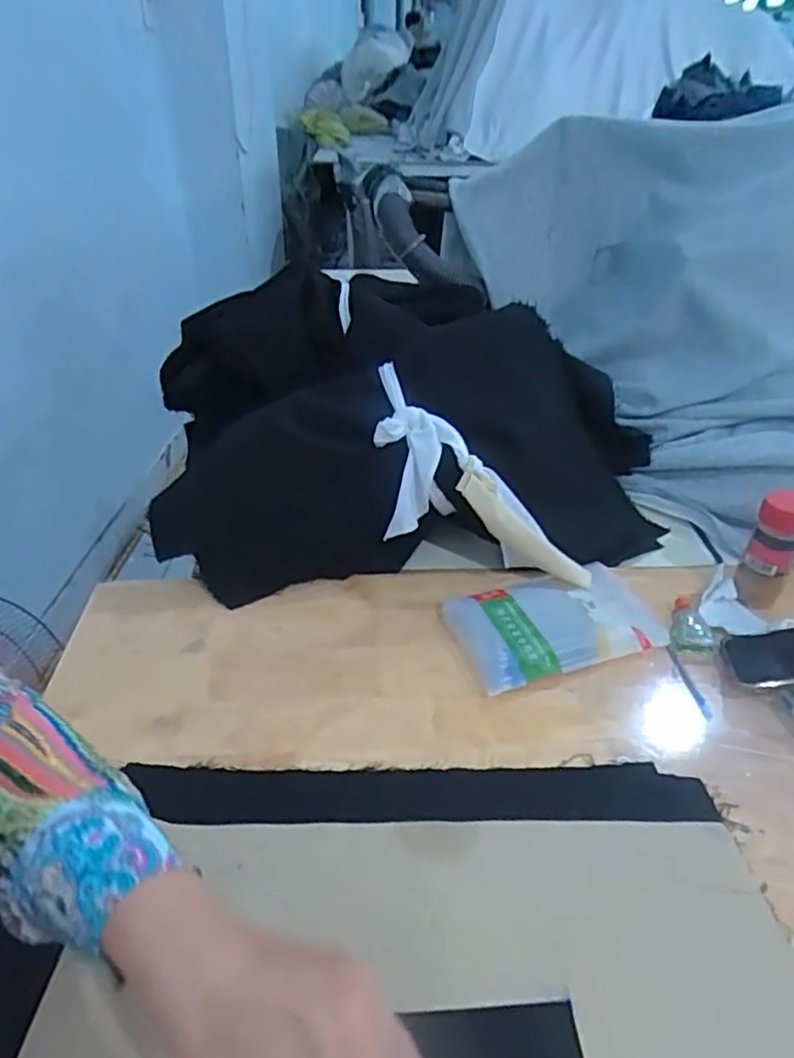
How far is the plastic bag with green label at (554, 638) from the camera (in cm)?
59.8
